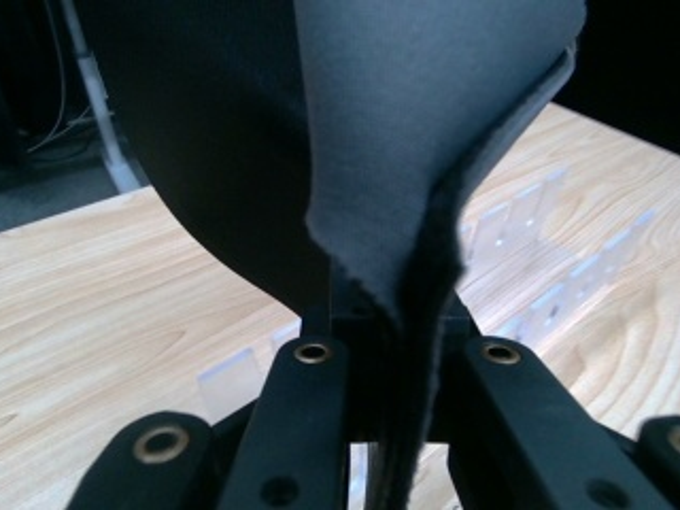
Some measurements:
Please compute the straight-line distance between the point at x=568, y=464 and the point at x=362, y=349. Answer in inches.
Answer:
That's roughly 1.5in.
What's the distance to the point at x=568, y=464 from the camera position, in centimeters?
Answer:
About 5.2cm from the camera.
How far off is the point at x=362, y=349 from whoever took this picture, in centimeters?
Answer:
Its depth is about 8.3cm.
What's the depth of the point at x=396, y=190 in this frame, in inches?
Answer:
I'd say 2.9in.
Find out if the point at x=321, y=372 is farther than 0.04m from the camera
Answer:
yes
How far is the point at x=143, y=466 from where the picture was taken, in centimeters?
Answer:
Approximately 5.3cm.
